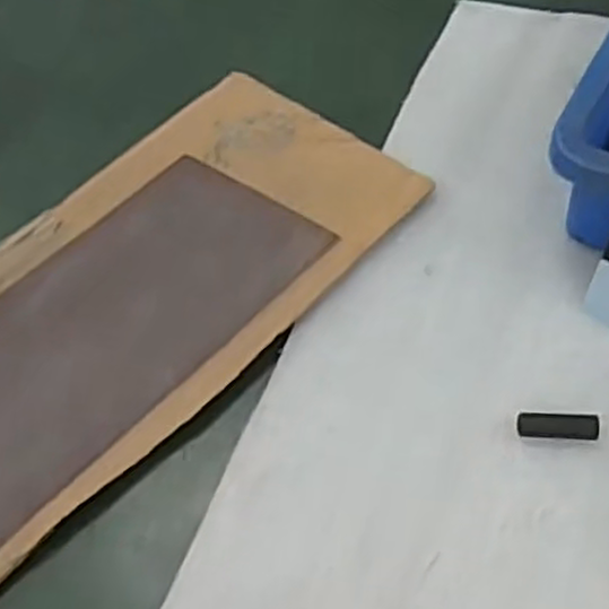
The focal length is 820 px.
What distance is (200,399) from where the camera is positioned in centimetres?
34.5

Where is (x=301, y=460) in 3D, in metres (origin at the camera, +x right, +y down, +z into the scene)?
(-0.001, 0.063, 0.330)

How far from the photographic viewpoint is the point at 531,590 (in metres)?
0.290

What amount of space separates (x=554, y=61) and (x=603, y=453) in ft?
0.721

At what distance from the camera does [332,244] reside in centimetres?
38.0

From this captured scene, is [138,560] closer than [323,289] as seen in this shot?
Yes

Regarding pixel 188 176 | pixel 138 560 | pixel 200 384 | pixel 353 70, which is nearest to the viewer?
pixel 138 560

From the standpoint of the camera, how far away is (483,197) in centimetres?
38.8

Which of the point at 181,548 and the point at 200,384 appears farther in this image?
the point at 200,384

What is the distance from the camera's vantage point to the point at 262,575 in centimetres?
30.4

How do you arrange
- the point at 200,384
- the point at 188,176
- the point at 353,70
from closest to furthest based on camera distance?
the point at 200,384 < the point at 188,176 < the point at 353,70

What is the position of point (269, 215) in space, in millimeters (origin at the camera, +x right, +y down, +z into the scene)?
(-16, -42, 394)

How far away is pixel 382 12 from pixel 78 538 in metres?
0.332

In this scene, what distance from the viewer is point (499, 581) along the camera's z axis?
0.963 ft

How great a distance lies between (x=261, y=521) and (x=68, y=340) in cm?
11.7

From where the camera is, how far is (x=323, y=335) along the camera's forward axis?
0.359m

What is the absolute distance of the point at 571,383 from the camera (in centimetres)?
33.2

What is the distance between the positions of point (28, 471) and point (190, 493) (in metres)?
0.064

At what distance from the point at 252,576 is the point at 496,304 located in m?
0.155

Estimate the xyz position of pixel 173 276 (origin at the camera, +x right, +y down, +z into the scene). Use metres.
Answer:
(-0.059, -0.012, 0.377)

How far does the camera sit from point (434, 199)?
391mm

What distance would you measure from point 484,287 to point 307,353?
8.4 cm
